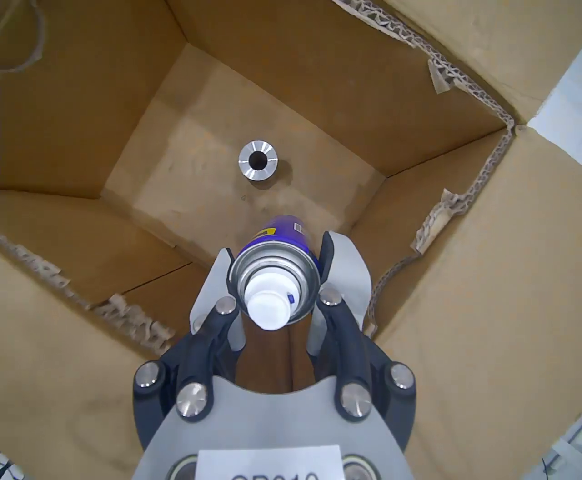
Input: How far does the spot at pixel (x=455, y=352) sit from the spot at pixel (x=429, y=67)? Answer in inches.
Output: Approximately 6.6 in.
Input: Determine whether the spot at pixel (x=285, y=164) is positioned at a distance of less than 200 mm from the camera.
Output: No
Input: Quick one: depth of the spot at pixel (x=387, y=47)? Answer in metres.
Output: Approximately 0.120 m.
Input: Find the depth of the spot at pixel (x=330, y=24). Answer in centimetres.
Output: Looks like 12.8 cm.
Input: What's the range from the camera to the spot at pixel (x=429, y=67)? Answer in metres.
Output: Approximately 0.115 m.
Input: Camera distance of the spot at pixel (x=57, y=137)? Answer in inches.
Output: 7.3 in.
